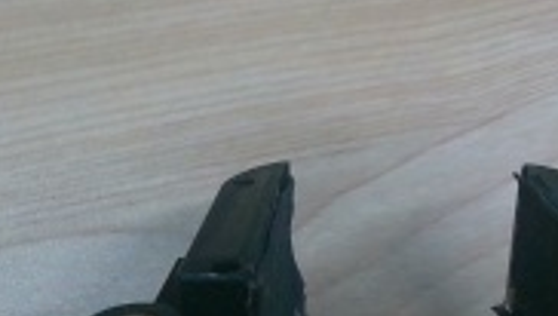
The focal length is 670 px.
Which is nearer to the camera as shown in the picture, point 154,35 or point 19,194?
point 19,194

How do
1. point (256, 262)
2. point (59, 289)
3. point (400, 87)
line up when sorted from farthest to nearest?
point (400, 87) > point (59, 289) > point (256, 262)

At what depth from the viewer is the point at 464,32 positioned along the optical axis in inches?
5.86

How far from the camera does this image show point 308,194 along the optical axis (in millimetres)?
126

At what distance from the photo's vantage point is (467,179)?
0.129m

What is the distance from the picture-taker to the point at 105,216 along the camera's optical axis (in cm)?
12.3

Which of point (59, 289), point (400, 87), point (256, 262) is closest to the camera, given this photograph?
point (256, 262)

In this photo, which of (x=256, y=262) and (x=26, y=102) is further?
(x=26, y=102)

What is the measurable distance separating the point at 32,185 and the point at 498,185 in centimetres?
8.8

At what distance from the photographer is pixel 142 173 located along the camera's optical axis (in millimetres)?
128

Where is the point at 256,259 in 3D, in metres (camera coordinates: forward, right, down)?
(0.077, -0.002, 0.012)

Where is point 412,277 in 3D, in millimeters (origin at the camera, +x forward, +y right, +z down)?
(118, 24, 22)

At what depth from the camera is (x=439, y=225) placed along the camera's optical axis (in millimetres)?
124

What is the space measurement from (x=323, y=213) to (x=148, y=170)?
0.111 feet

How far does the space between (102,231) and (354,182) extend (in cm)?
4.7

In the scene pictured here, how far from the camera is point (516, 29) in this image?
150mm

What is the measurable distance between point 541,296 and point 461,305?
0.030 meters

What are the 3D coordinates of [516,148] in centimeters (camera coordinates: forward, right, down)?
(13.3, 4.9, -0.2)

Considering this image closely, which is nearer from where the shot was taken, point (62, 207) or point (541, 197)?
point (541, 197)

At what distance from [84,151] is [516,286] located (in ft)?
0.272

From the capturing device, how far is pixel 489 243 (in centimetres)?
12.2

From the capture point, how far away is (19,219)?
122 millimetres

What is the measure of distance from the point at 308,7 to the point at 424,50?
2.8 centimetres
